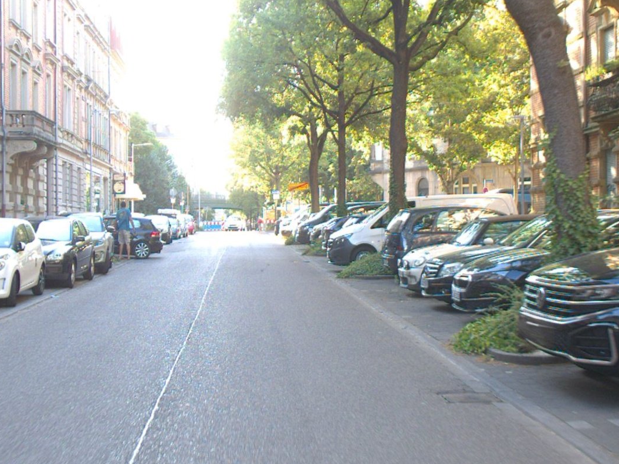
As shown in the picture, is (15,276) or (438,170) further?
(438,170)

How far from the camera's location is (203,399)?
788 centimetres

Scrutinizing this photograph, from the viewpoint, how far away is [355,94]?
36104 millimetres

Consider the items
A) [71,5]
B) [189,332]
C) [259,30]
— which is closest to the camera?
[189,332]

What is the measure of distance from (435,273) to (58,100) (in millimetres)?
34863

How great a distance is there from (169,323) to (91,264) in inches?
407

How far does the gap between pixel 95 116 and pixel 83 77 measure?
4990 millimetres

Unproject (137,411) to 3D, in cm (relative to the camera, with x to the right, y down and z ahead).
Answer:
(-134, 133, 737)

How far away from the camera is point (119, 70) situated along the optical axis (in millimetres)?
69040

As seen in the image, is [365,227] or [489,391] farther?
[365,227]

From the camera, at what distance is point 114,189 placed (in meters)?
65.5

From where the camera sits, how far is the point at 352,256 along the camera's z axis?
24929 mm

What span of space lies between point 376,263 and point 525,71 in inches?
866

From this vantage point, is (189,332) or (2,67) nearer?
(189,332)

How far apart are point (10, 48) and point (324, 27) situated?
15.5m

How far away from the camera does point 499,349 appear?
10146 mm

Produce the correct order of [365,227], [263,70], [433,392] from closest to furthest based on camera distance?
1. [433,392]
2. [365,227]
3. [263,70]

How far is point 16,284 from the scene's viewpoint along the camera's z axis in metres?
16.6

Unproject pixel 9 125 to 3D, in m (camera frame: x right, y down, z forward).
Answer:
(-11.46, -3.87, 35.76)

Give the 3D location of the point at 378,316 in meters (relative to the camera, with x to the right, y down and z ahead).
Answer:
(1.05, 1.22, 14.46)

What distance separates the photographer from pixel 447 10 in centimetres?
1979

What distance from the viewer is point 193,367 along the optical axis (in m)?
9.55

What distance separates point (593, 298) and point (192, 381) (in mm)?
3596
